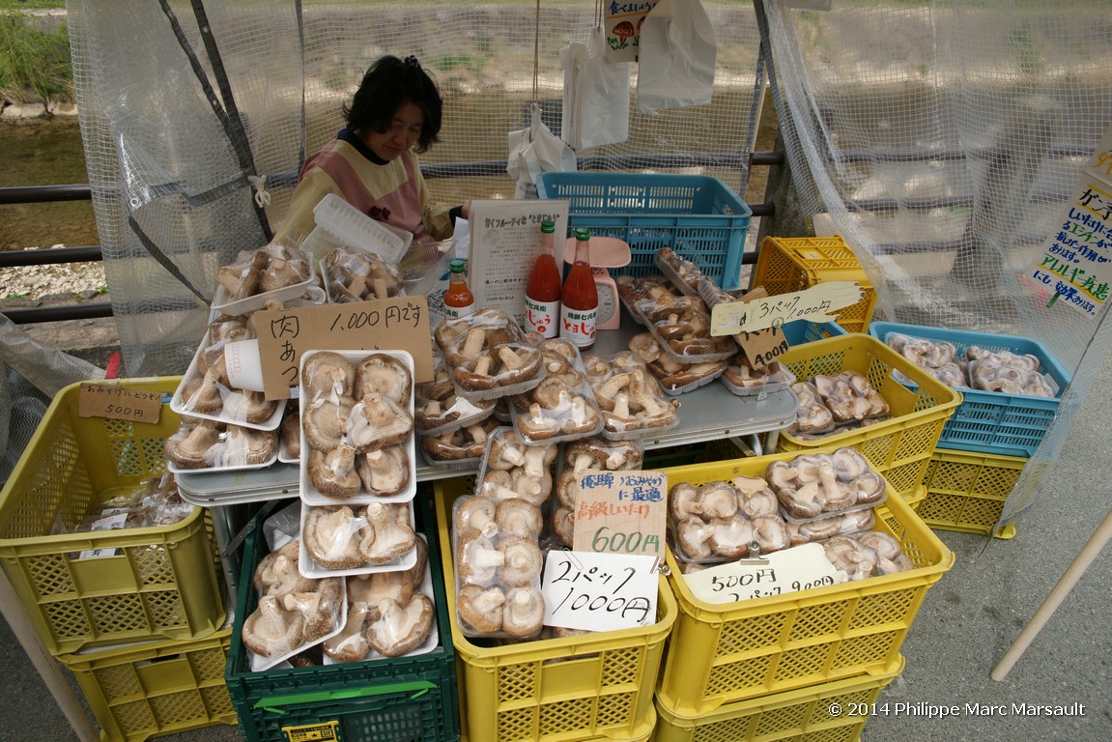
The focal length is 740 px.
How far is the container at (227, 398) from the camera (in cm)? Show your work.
Endpoints: (182, 378), (277, 428)
Physical span: about 20.2 cm
Apparent span = sqrt((277 - 182)^2 + (428 - 378)^2) = 107 px
Distance from the camera = focal length * physical span / apparent span = 740 * 20.2 / 107 = 139.7 cm
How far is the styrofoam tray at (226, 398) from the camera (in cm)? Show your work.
Endpoints: (182, 379), (277, 428)
Physical span: about 20.1 cm
Apparent span = sqrt((277 - 182)^2 + (428 - 379)^2) = 107 px
Distance from the camera = focal length * physical span / apparent span = 740 * 20.1 / 107 = 139.0 cm
